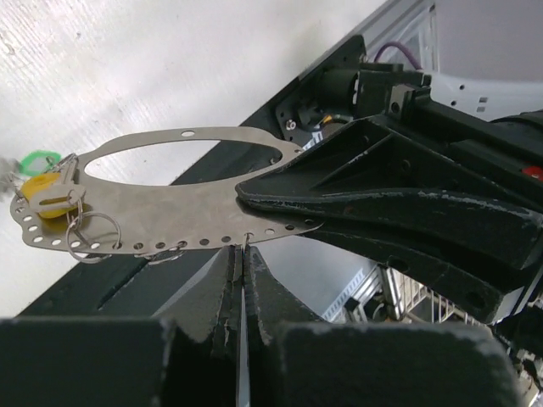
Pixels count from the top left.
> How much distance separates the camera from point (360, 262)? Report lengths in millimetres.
809mm
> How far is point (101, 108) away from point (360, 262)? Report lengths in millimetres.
626mm
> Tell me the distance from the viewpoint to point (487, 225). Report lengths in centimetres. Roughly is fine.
14cm
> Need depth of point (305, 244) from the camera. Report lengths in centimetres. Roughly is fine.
65cm
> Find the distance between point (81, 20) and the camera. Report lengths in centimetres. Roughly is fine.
30cm
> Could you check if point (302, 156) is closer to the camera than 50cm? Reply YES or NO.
YES
